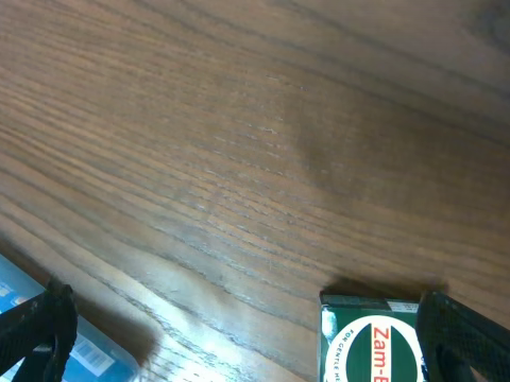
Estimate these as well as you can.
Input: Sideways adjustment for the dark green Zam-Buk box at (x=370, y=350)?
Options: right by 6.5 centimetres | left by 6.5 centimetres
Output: right by 6.5 centimetres
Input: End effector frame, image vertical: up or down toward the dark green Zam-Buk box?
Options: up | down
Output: down
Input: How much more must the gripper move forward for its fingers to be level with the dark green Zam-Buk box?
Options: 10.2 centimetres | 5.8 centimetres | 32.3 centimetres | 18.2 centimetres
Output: 5.8 centimetres
